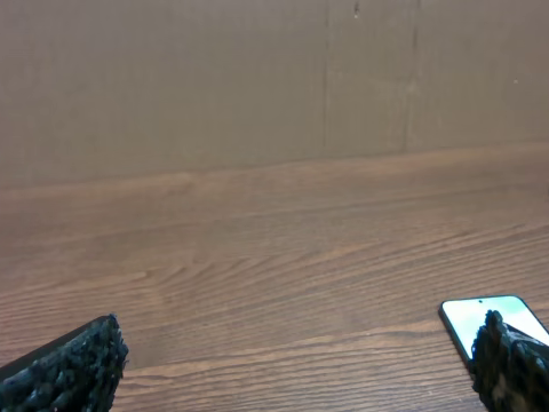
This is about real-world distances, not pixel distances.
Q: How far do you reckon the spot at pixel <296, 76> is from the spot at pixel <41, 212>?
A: As the crow flies, the spot at pixel <296, 76> to the spot at pixel <41, 212> is 0.411 metres.
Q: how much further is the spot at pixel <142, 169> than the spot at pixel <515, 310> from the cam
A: The range offset of the spot at pixel <142, 169> beyond the spot at pixel <515, 310> is 0.318 metres.
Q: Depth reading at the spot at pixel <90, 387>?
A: The distance from the camera to the spot at pixel <90, 387> comes out to 0.086 metres.
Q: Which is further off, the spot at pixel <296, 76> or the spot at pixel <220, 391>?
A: Comparing the spot at pixel <220, 391> and the spot at pixel <296, 76>, the more distant object is the spot at pixel <296, 76>.
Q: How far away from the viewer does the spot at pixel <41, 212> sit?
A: In this image, the depth of the spot at pixel <41, 212> is roughly 0.531 metres.
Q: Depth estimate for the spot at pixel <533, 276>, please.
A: The spot at pixel <533, 276> appears at a camera distance of 0.348 metres.
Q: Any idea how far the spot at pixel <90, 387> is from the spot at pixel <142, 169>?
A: Between the spot at pixel <90, 387> and the spot at pixel <142, 169>, the distance is 0.566 metres.
